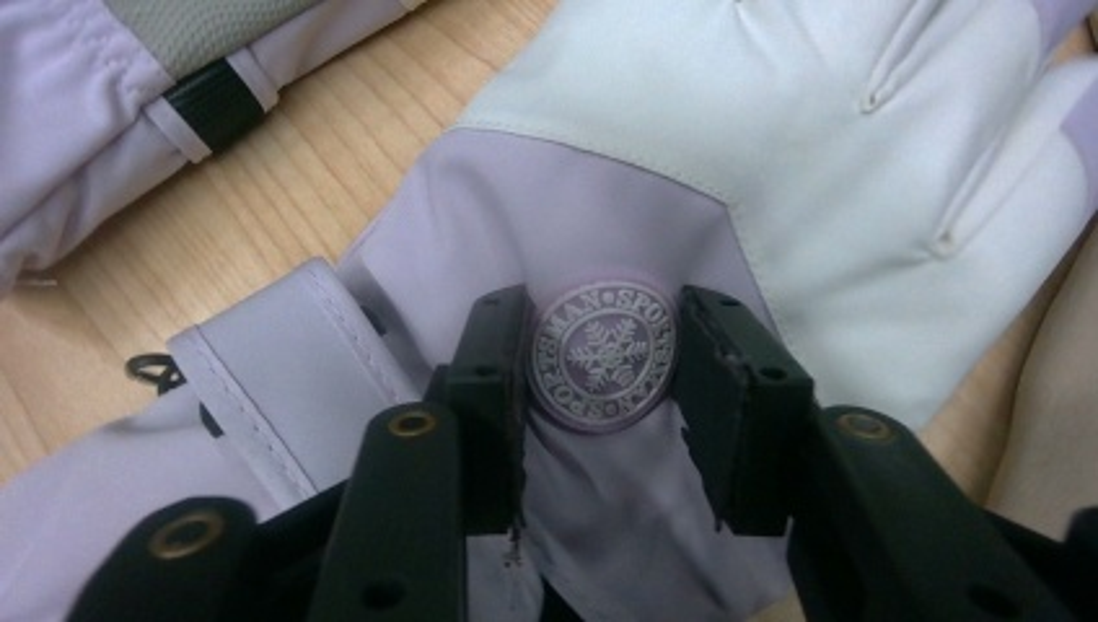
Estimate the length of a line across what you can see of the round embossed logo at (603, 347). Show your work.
Actual size ≈ 2.5 cm
Endpoints: (603, 283), (603, 431)
Apparent size = 431 − 283 = 148 px
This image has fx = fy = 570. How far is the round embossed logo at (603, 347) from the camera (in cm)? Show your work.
Depth = focal length × actual size / apparent size = 570 × 2.5 / 148 = 9.6 cm
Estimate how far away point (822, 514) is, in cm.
6.5
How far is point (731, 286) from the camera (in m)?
0.108
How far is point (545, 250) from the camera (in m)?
0.099
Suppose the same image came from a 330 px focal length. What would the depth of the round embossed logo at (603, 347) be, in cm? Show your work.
Depth = focal length × actual size / apparent size = 330 × 2.5 / 148 = 5.6 cm
